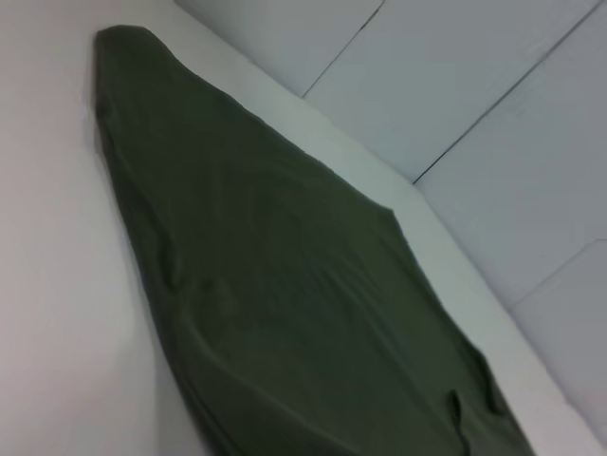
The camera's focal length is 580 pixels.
[INFO] depth of the spot at (476, 165) (cm): 125
[INFO] depth at the spot at (252, 328) (cm): 38
[INFO] the spot at (429, 143) camera depth (cm): 128
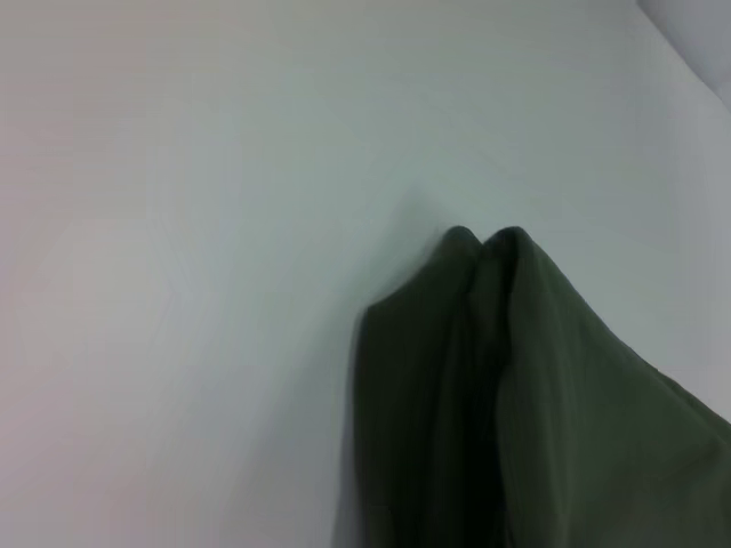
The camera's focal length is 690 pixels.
[INFO] depth of the spot at (194, 330) (cm): 21
[INFO] depth at the spot at (578, 244) (cm): 42
[INFO] the spot at (704, 215) camera depth (cm): 64
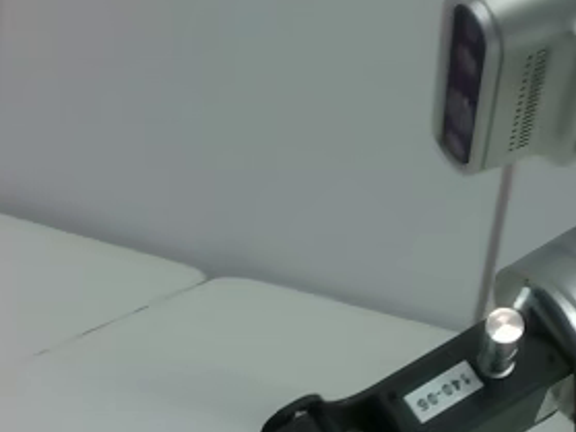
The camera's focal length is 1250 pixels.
[INFO] depth of the spot at (411, 71) (cm): 81
[INFO] depth at the spot at (38, 122) (cm): 92
[INFO] the spot at (145, 253) camera depth (cm): 91
